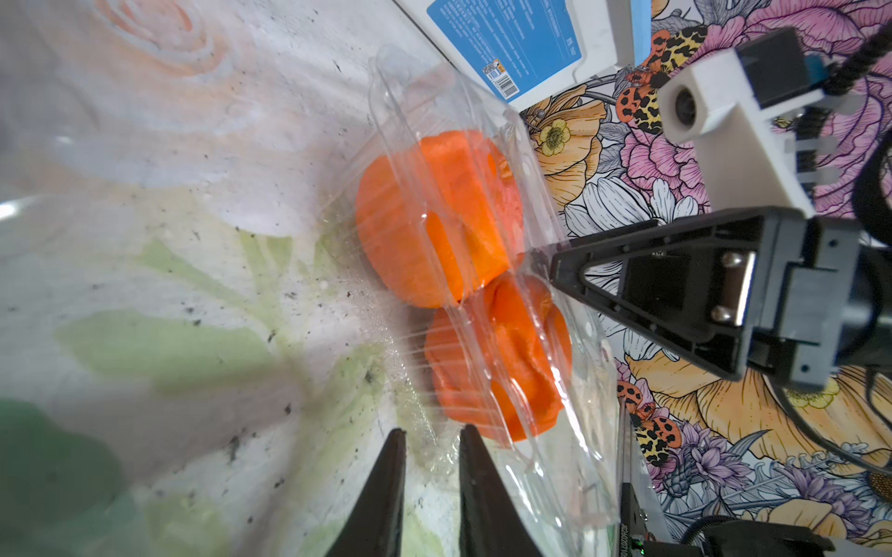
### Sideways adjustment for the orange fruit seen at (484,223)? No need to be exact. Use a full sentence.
With respect to the gripper tips, the lateral displacement of the orange fruit seen at (484,223) is 2 cm right.

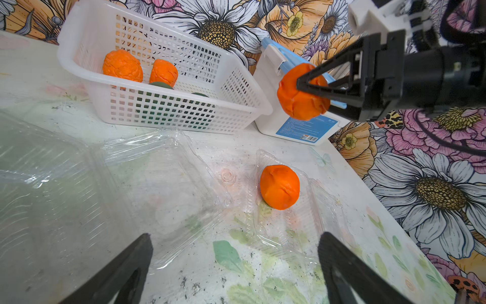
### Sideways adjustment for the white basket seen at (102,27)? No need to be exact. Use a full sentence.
With respect to the gripper tips, the lateral displacement of the white basket seen at (102,27) is 26 cm left.

